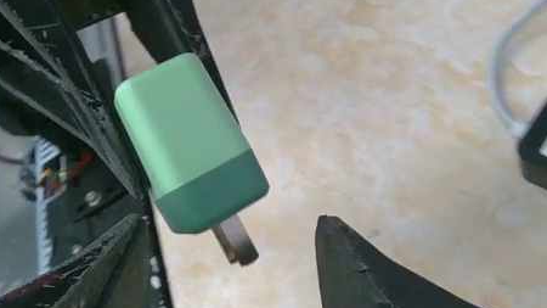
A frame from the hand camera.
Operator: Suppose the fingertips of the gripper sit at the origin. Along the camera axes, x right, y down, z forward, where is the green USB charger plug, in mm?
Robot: (-7, -13, -12)
